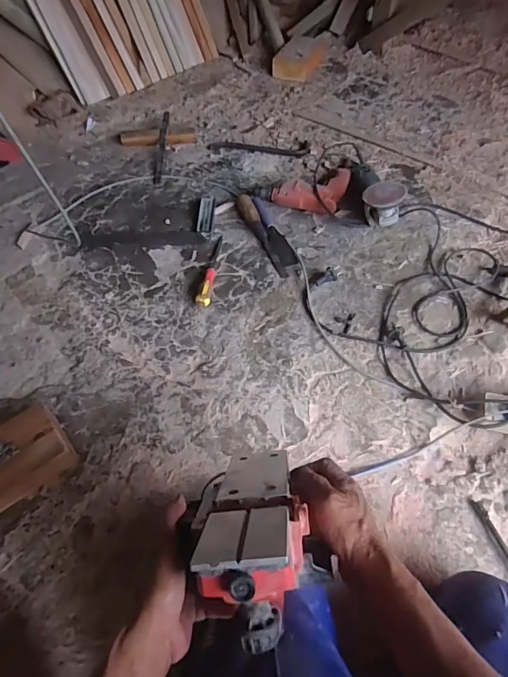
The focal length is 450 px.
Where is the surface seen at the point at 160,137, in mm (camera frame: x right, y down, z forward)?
(-292, -624, 1402)

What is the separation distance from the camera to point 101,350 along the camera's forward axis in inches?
37.47

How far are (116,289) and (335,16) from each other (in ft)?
4.735

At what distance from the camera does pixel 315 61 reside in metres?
1.606

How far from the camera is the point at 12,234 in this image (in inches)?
47.26

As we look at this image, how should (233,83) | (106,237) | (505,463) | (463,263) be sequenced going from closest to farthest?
(505,463)
(463,263)
(106,237)
(233,83)

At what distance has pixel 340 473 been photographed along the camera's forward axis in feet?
1.634

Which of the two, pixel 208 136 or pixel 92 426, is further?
pixel 208 136

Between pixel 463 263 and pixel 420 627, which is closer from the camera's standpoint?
pixel 420 627

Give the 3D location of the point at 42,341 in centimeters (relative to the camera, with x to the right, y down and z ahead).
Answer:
(-45.8, 0.7, 97.7)

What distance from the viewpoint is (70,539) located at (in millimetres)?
725

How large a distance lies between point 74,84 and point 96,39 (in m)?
0.163

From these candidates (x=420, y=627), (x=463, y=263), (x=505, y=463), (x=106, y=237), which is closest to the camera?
(x=420, y=627)

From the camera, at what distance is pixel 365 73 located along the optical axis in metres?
1.582

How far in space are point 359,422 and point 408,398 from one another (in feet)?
0.349

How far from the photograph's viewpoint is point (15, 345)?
979 mm

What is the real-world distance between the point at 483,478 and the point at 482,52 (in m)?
1.446

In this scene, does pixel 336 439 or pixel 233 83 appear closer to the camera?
pixel 336 439

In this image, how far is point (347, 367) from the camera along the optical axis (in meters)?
0.891

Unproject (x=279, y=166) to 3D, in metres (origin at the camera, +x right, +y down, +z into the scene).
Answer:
(0.072, -0.496, 1.299)

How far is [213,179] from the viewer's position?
4.190ft

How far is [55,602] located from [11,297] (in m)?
0.681

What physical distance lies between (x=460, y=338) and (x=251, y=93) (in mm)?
1147
